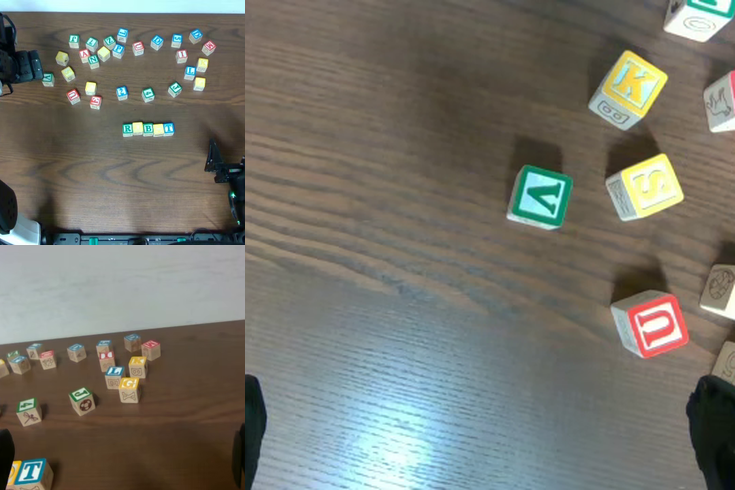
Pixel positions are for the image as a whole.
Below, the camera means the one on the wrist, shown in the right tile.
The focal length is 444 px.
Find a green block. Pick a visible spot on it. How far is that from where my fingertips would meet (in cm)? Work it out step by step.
Where the fingertips would meet: at (468, 402), depth ≈ 9.5 cm
Green block: at (540, 195), depth ≈ 25.7 cm
Forward = object depth - fingertip depth = 25.7 - 9.5 = 16.2 cm
Right of the fingertips ≈ 4.0 cm
Down from the fingertips ≈ -6.3 cm
Distance = sqrt(forward^2 + right^2 + down^2) = sqrt(16.2^2 + 4.0^2 + (-6.3)^2) = 17.8 cm
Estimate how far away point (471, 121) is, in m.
0.288
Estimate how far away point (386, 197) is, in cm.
28.6
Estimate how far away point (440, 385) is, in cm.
28.4
